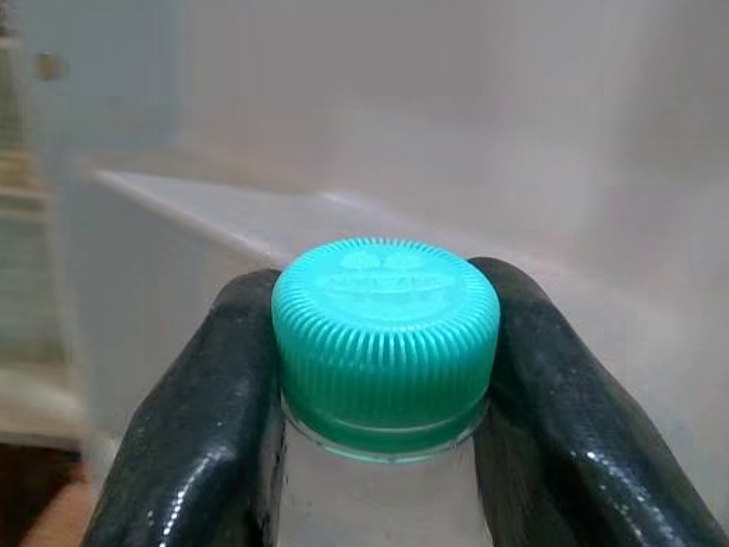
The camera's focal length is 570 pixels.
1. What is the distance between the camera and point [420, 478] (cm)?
~7.4 cm
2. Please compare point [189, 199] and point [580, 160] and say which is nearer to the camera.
point [580, 160]
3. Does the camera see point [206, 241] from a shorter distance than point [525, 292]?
no
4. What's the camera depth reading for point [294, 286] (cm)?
~7.6 cm
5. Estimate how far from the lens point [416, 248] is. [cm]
~9.0 cm
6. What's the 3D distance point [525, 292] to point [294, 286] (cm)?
~3.1 cm
